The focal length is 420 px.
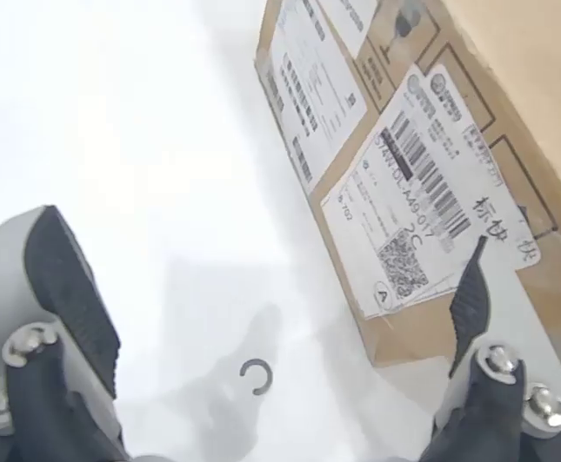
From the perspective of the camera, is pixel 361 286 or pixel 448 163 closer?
pixel 448 163

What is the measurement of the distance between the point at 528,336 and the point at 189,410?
177 mm

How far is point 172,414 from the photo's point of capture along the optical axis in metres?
0.216

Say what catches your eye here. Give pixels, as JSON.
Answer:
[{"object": "small C-shaped ring", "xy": [257, 379]}]

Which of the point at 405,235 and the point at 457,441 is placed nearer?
the point at 457,441

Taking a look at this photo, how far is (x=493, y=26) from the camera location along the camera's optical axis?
138 mm

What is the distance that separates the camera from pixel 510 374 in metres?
0.084

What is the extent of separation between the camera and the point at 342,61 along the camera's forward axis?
202 millimetres

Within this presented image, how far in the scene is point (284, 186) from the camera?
0.284 m

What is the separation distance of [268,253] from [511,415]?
0.194 m

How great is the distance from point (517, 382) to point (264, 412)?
169mm

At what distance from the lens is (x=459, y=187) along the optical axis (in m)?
0.154

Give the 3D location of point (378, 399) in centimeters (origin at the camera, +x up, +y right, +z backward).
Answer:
(-9.9, 5.7, -24.5)

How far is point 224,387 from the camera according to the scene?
0.746 ft

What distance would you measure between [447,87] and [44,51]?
10.60 inches

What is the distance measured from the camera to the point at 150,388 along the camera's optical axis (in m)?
0.218

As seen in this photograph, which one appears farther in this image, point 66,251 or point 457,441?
point 66,251

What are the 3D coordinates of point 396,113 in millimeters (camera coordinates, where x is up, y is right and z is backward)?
(50, 49, -176)
